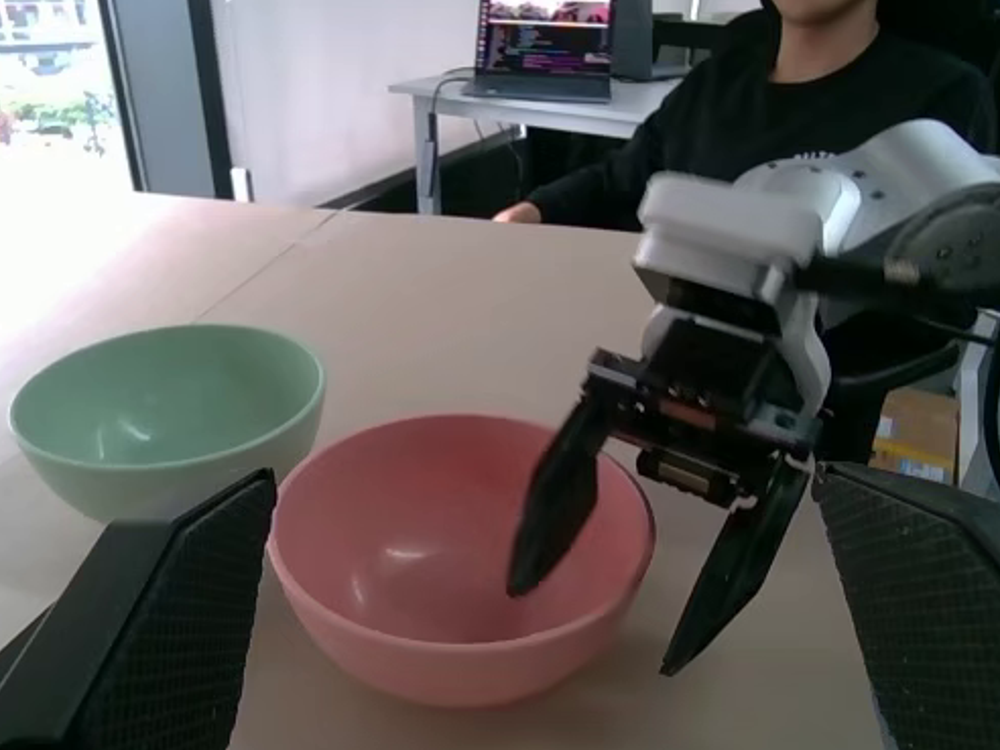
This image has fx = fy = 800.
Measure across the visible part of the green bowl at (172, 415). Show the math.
Real span ≈ 12.0 cm
Endpoints: (27, 456), (325, 373)
Apparent span = √((325 - 27)² + (456 - 373)²) = 309 px
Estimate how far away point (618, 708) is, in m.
0.260
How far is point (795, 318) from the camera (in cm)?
24.0
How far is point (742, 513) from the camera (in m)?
0.263
